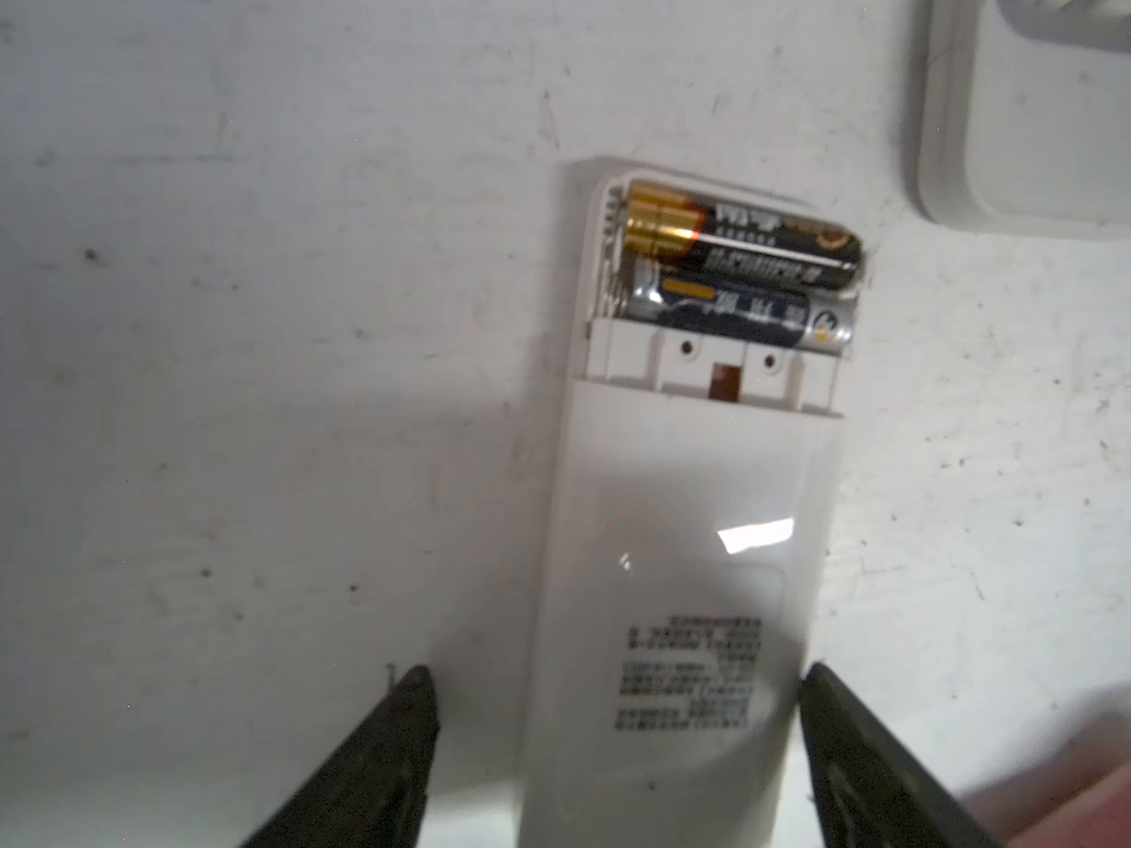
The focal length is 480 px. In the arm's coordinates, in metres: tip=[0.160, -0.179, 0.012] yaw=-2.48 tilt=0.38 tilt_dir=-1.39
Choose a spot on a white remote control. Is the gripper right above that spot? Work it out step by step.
White remote control: at (687, 499)
Where the gripper would land: (610, 688)
Error right in the picture ≈ 0.013 m
Error up in the picture ≈ 0.037 m
Picture right, in the arm's axes = (cos(yaw), sin(yaw)) = (cos(-2.48), sin(-2.48)) = (-0.789, -0.614)
Picture up, in the arm's axes = (-sin(yaw), cos(yaw)) = (0.614, -0.789)
Move = error right × picture right + error up × picture up = 0.013 × (-0.789, -0.614) + 0.037 × (0.614, -0.789) = (0.012, -0.037) m
New position = tip + move = (0.160, -0.179) + (0.012, -0.037) = (0.172, -0.216) m
Length of the move = √(0.012² + (-0.037)²) = 0.039 m
Lined up (within 0.02 m)? 0.039 ≥ 0.02, so no
